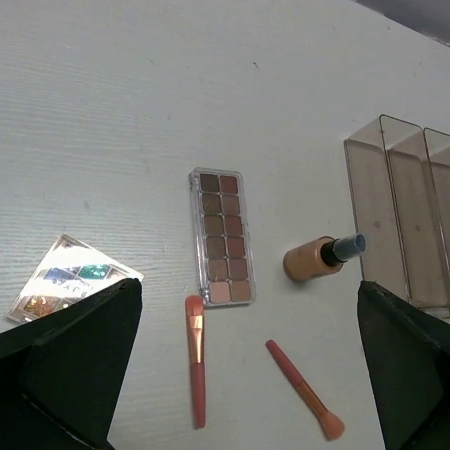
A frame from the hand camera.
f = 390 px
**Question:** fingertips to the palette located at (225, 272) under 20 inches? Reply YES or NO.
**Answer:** YES

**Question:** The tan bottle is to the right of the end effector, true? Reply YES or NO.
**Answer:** YES

